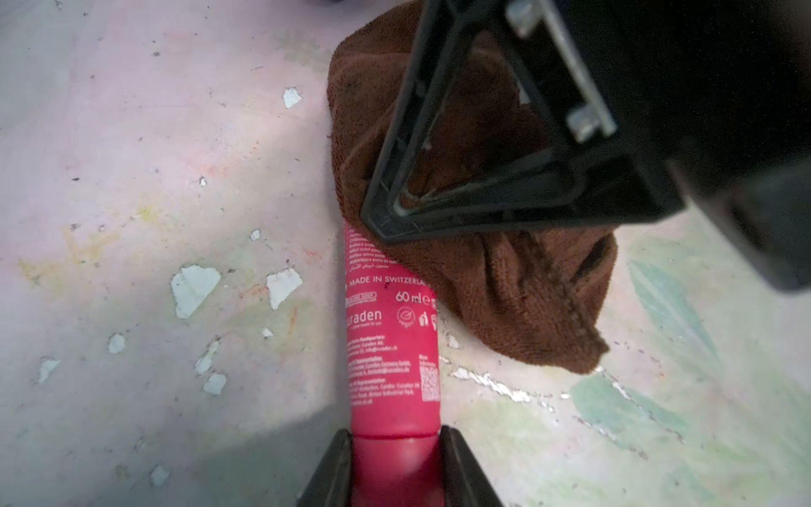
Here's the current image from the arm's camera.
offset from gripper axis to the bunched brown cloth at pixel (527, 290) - right by 37 mm; up by 46 mm
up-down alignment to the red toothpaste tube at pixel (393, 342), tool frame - up by 28 mm
